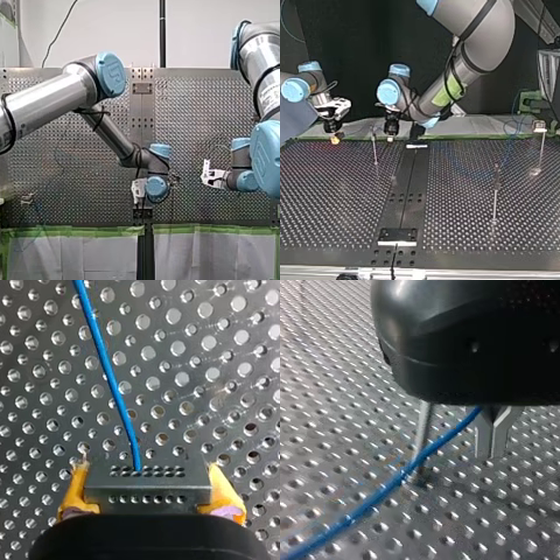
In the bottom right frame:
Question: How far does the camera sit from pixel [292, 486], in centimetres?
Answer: 23.1 cm

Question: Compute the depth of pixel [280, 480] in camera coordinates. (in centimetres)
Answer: 23.4 cm

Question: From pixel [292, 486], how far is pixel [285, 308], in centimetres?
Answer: 32.1 cm

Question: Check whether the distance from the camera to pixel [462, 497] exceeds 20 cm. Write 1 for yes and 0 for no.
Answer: 1

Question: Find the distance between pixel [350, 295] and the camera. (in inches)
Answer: 22.1 in

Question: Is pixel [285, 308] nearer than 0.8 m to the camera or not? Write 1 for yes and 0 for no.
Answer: 1

